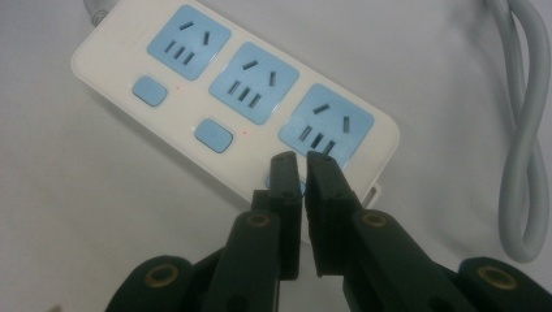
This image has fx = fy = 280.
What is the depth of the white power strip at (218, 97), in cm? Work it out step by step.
Actual size ≈ 16.4 cm
Edges: (99, 26), (370, 189)
Size in pixels = √((370 − 99)² + (189 − 26)²) = 316 px
Depth = focal length × actual size / size in pixels = 280 × 16.4 / 316 = 14.5 cm
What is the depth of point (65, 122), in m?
0.173
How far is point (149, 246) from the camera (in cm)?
15.6
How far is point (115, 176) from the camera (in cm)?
16.5
